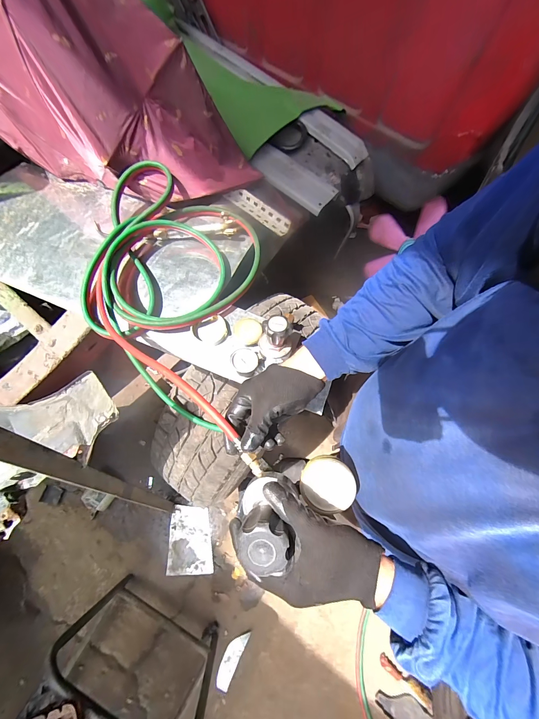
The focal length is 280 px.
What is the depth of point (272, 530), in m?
0.29
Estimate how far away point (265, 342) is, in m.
0.54
